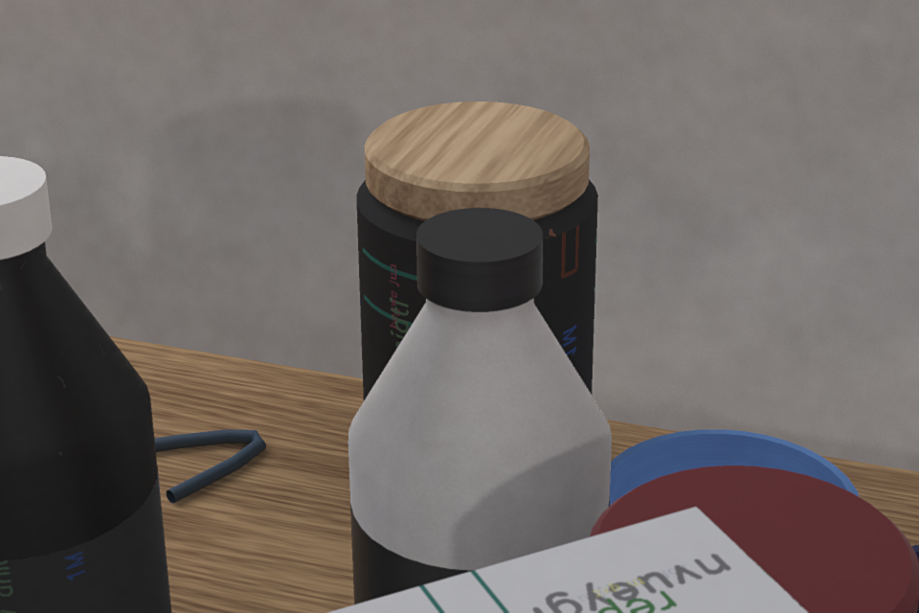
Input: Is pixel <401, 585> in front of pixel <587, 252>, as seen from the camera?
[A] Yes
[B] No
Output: A
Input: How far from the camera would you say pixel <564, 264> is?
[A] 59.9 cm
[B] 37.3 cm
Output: A
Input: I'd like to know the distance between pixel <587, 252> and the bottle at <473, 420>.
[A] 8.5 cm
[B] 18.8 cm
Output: B
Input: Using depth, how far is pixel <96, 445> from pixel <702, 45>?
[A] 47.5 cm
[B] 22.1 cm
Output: A
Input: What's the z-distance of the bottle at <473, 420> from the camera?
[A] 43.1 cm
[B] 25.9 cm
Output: A
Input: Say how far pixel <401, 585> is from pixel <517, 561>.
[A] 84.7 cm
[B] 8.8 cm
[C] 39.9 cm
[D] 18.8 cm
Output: D
